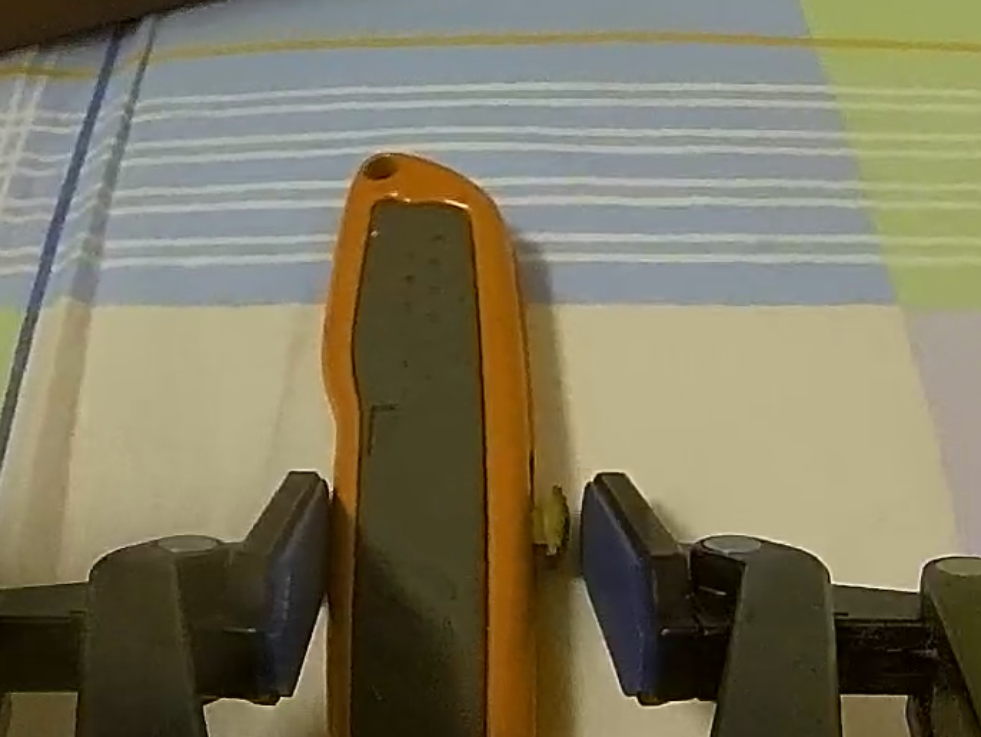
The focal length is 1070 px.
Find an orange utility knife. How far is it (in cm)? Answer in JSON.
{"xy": [424, 315], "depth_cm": 15.7}
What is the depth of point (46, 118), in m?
0.250
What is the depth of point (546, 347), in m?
0.195
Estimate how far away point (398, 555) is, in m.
0.134
